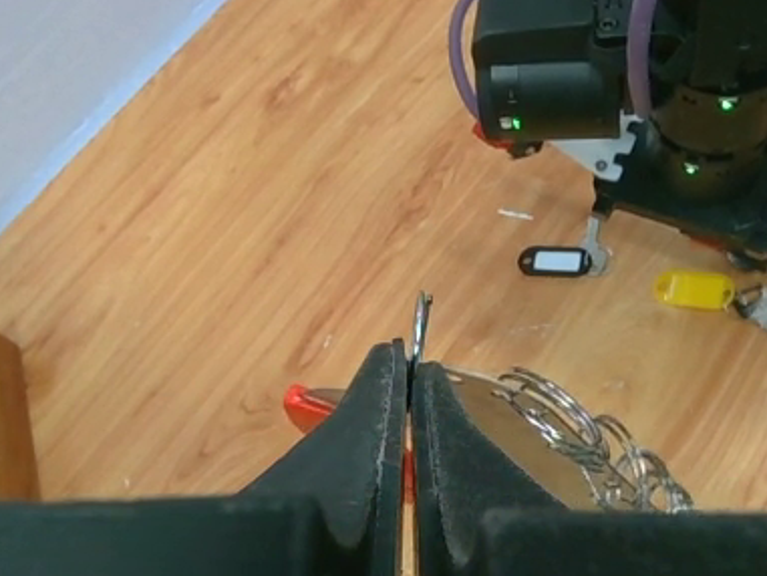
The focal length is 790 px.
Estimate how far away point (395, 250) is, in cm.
56.4
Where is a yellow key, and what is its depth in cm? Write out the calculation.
Pixel: (685, 289)
Endpoints: (655, 287), (735, 293)
Size in the image = √((735 - 655)² + (293 - 287)²) = 80 px
Physical size ≈ 4.7 cm
Distance = focal length · physical size / size in the image = 790 · 4.7 / 80 = 46.4 cm
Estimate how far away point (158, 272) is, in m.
0.620
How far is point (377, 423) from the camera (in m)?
0.106
